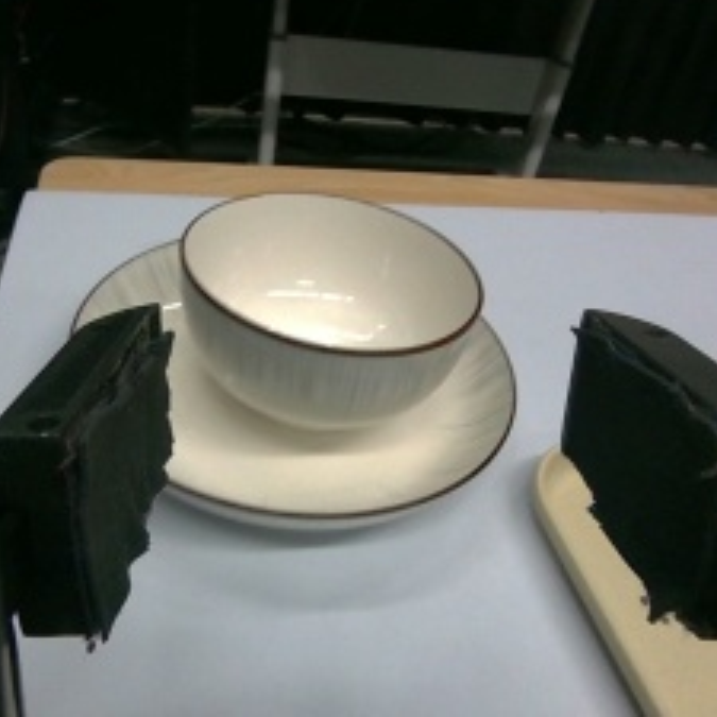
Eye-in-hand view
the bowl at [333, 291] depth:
317 millimetres.
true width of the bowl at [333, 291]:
107 millimetres.
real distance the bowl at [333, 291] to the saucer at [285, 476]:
97 millimetres.
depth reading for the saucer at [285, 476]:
256 millimetres.
